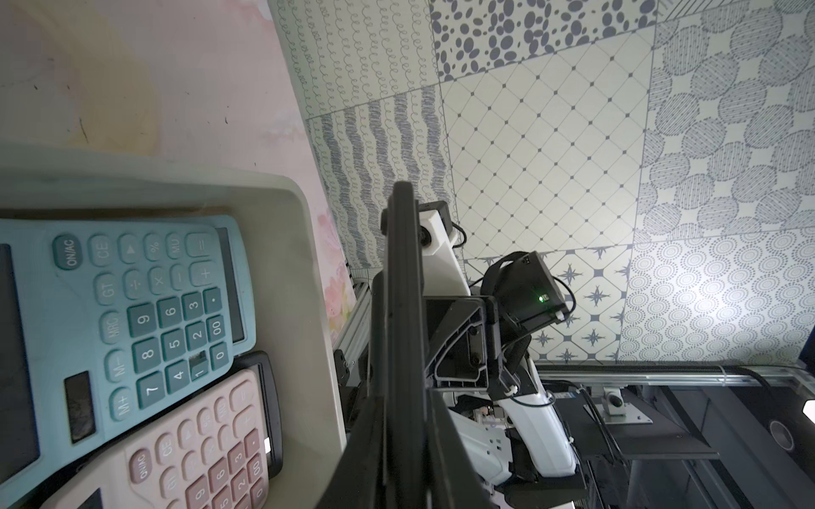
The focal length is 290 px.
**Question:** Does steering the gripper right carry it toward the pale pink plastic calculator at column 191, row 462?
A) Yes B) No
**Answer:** B)

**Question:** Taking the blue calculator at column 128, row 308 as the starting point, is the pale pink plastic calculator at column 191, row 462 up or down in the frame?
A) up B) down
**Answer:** B)

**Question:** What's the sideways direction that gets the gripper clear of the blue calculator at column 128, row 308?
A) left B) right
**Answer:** B)

